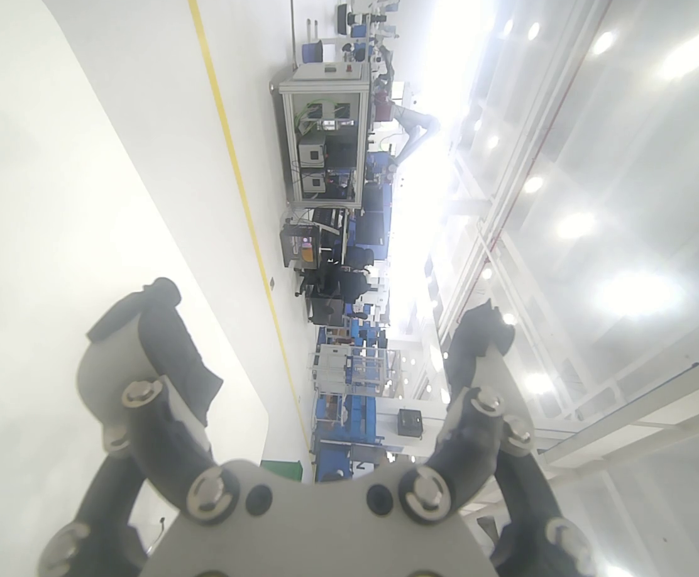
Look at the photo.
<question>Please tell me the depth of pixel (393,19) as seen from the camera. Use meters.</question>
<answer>7.115 meters</answer>
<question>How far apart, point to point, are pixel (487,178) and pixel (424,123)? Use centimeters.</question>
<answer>652.2 centimeters</answer>
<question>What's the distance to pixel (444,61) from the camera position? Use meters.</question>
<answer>7.710 meters</answer>
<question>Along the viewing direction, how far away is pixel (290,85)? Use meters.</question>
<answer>2.630 meters</answer>
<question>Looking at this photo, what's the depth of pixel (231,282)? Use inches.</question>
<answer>80.2 inches</answer>
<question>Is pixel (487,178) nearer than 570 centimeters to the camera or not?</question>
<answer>nope</answer>
